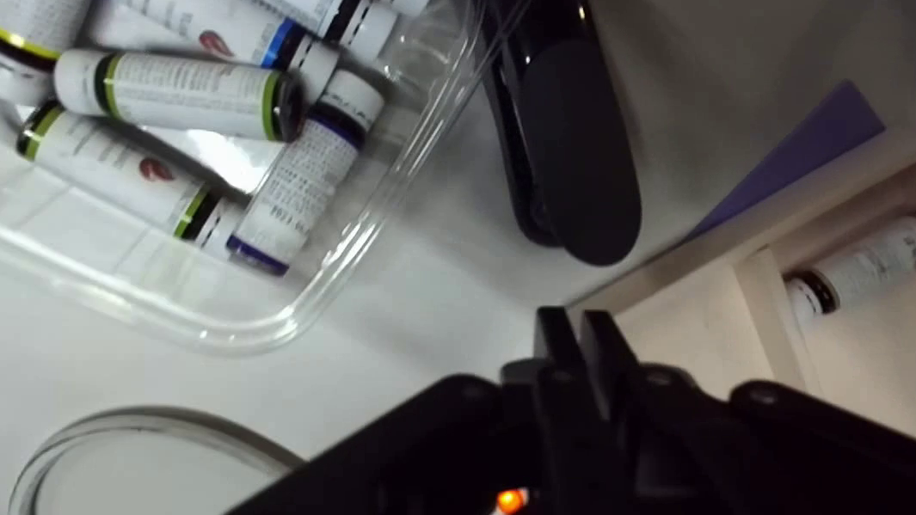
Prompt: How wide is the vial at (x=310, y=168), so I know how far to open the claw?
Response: around 0.9 inches

